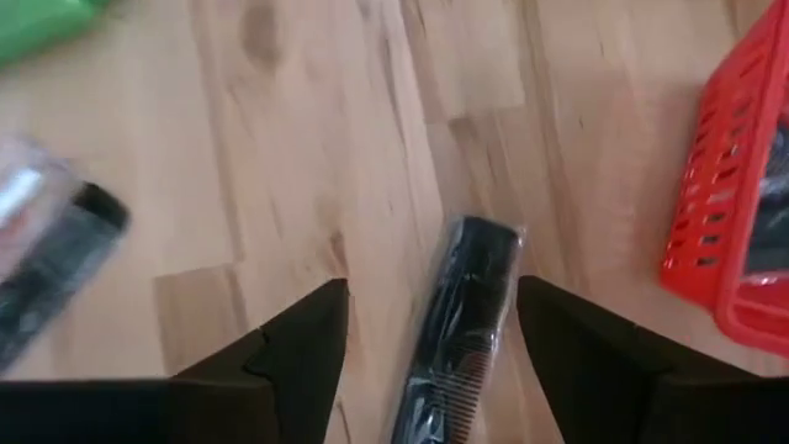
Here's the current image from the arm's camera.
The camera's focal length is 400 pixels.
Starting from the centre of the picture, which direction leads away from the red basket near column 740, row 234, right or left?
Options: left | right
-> left
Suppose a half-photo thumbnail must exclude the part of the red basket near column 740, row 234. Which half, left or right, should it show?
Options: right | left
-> left
